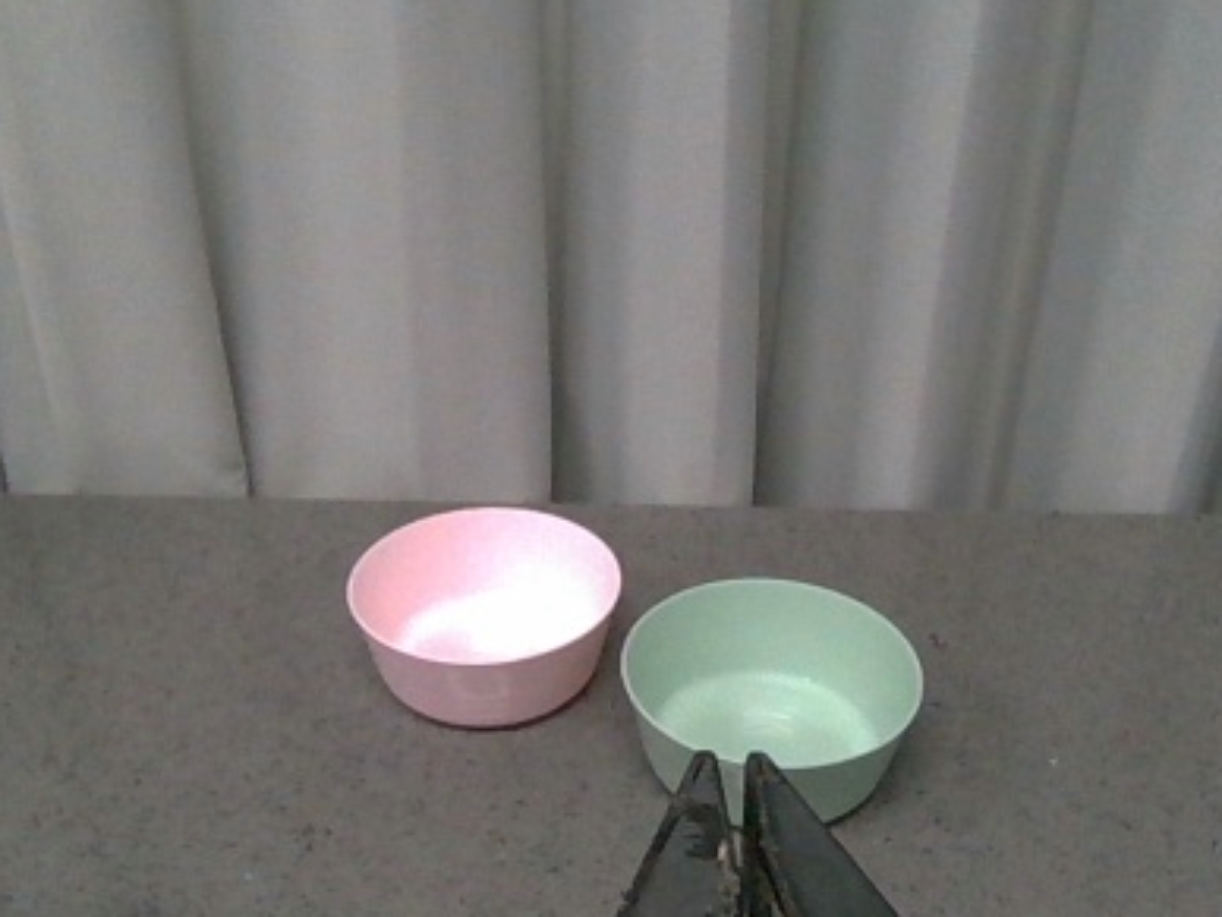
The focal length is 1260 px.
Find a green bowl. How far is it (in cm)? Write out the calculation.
Position in the image: (776, 688)
Edge pixels: (628, 699), (924, 699)
Apparent size = 924 - 628 = 296 px
Physical size ~ 11.8 cm
Depth = focal length * physical size / apparent size = 1260 * 11.8 / 296 = 50.2 cm
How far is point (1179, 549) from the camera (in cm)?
66.8
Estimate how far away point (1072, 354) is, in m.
0.701
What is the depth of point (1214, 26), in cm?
58.1
